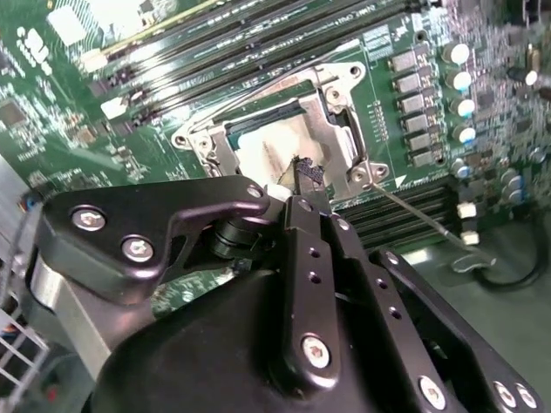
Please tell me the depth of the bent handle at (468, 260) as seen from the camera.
The depth is 8 in.
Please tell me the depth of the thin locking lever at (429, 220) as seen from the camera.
The depth is 8 in.
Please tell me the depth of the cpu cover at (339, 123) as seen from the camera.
The depth is 7 in.
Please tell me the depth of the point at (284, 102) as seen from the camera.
The depth is 7 in.
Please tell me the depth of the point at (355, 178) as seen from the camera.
The depth is 7 in.
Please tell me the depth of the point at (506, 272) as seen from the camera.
The depth is 7 in.
